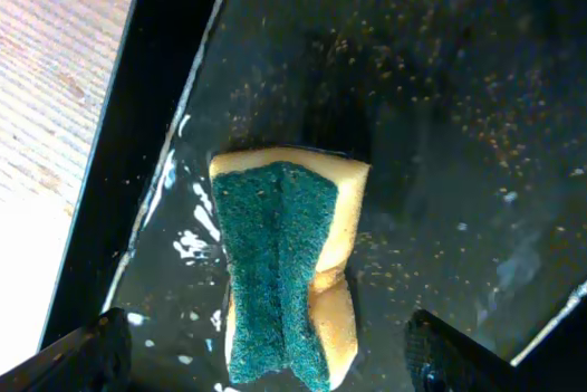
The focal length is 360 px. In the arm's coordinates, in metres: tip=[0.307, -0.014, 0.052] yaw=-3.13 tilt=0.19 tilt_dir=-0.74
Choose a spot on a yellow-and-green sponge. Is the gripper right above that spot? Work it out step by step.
Yellow-and-green sponge: pixel (287, 277)
Going straight down, the gripper lands at: (276, 283)
Offset right in the picture ~ 0.003 m
Offset up in the picture ~ 0.003 m
Picture right, in the arm's axes = (cos(yaw), sin(yaw)) = (cos(-3.13), sin(-3.13)) = (-1.000, -0.012)
Picture up, in the arm's axes = (-sin(yaw), cos(yaw)) = (0.012, -1.000)
Move = offset right * picture right + offset up * picture up = 0.003 * (-1.000, -0.012) + 0.003 * (0.012, -1.000) = (-0.003, -0.003) m
Target = tip + move = (0.307, -0.014) + (-0.003, -0.003) = (0.304, -0.017) m
Length of the move = sqrt((-0.003)**2 + (-0.003)**2) = 0.004 m
Lined up (within 0.02 m)? 0.004 < 0.02, so yes
